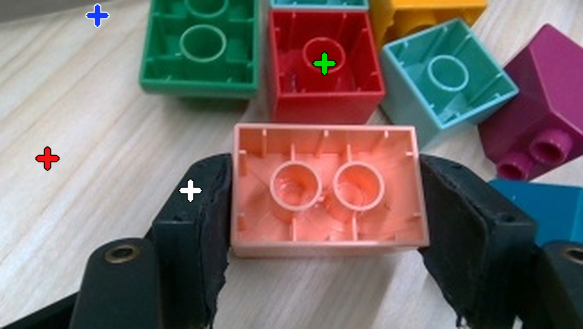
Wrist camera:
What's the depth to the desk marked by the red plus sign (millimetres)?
It's roughly 118 millimetres from the lens.
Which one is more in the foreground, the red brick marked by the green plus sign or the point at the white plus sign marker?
The point at the white plus sign marker, I think.
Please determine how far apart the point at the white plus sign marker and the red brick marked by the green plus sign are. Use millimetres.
About 66 millimetres, straight-line.
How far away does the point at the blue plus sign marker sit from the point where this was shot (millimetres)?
Somewhere near 139 millimetres.
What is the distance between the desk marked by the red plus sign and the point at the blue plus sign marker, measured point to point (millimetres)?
Around 57 millimetres, point to point.
